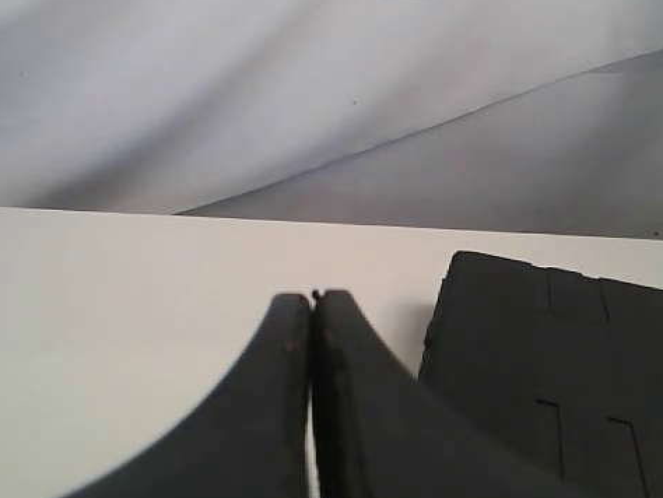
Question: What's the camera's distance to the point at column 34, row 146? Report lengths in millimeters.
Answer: About 902 mm.

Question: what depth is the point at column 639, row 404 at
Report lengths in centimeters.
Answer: 40.5 cm.

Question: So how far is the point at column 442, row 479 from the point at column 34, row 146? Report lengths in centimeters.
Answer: Somewhere around 94.4 cm.

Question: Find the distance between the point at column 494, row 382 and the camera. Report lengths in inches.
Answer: About 16.1 in.

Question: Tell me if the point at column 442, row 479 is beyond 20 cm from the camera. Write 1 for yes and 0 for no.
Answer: 0

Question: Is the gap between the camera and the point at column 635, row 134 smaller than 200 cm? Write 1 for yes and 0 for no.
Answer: 1

